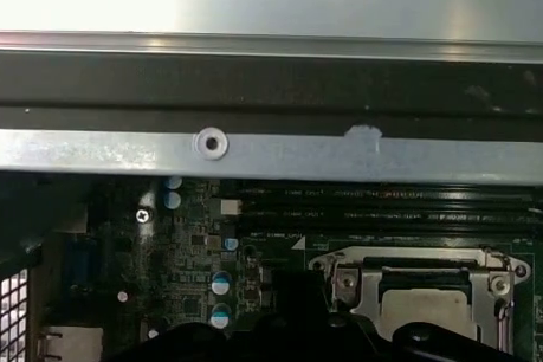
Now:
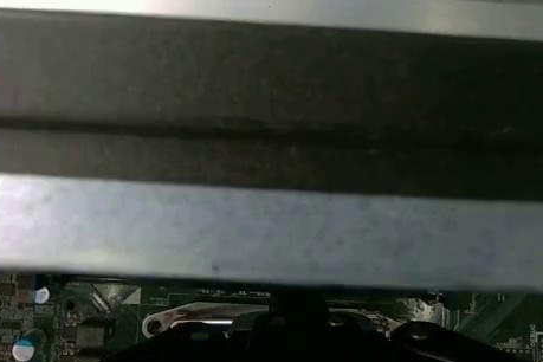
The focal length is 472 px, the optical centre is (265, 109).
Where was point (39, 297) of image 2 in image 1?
[230, 244]
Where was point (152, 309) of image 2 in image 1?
[315, 252]
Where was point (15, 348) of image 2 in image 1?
[214, 284]
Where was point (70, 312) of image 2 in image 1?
[249, 257]
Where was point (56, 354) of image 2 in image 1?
[240, 289]
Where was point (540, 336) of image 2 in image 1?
out of view
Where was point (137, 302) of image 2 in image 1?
[303, 247]
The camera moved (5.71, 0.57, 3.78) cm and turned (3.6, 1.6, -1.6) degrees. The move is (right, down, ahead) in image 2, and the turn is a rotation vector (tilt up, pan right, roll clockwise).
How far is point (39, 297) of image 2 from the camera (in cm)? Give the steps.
In image 1: (230, 244)
Lens distortion: small
With the camera's turn undone = (230, 244) rotated by (-3.6, -1.6, 1.6) degrees = (212, 276)
Disparity in x = 212 - 39 = 173 px
Pixels from centre = 212 - 265 = -53 px
Depth = (focal length · move right - pixels from centre · move ahead) / disparity = (472 · 5.71 - (-53) · 3.78) / 173 = (2695.12 - (-200.34)) / 173 = 2895.46 / 173 = 16.7 cm
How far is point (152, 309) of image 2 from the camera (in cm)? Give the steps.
In image 1: (315, 252)
Lens distortion: small
With the camera's turn undone = (315, 252) rotated by (-3.6, -1.6, 1.6) degrees = (298, 286)
Disparity in x = 298 - 152 = 146 px
Pixels from centre = 298 - 265 = 33 px
Depth = (focal length · move right - pixels from centre · move ahead) / disparity = (472 · 5.71 - 33 · 3.78) / 146 = (2695.12 - 124.74) / 146 = 2570.38 / 146 = 17.6 cm
